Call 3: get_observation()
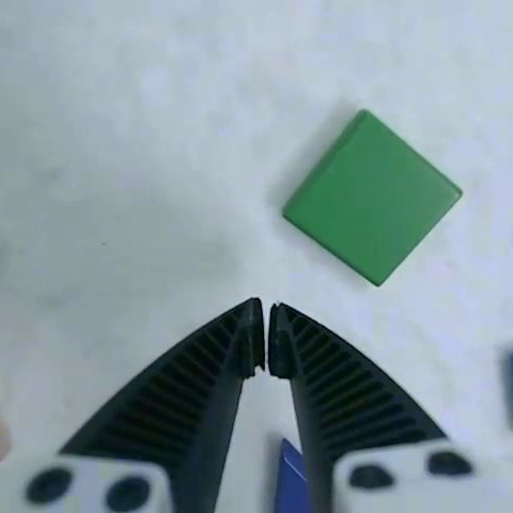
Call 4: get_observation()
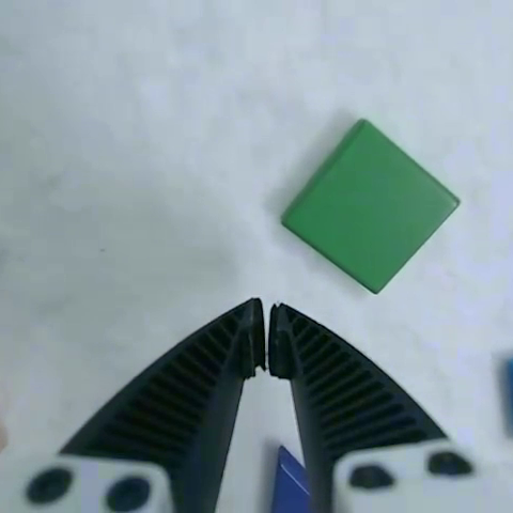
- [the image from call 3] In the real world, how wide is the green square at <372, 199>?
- 1.4 in
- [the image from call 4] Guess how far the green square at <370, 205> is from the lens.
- 5.3 in
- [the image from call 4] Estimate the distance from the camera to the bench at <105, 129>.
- 5.5 in
